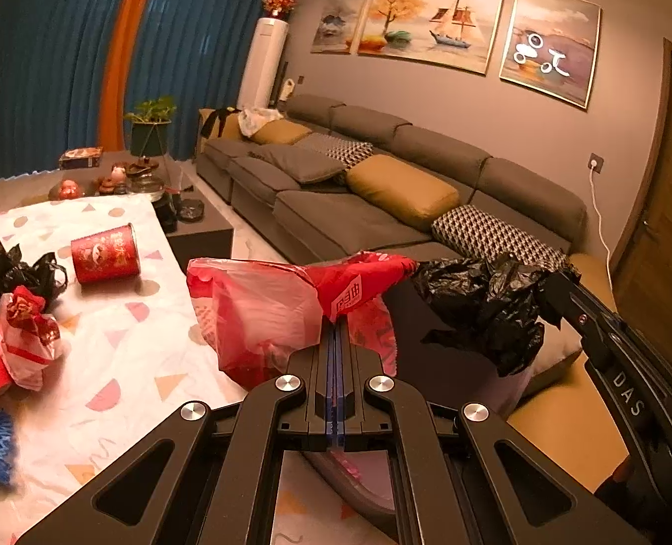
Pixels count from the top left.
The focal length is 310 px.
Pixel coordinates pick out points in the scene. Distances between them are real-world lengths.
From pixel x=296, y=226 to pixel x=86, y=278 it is 118cm.
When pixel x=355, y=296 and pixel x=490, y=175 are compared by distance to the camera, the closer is pixel x=355, y=296.
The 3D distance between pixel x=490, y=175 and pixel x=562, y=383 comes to 138cm.
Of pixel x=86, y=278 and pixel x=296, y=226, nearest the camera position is pixel x=86, y=278.
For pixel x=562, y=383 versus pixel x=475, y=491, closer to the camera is pixel x=475, y=491.
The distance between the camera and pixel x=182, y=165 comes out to 269cm.
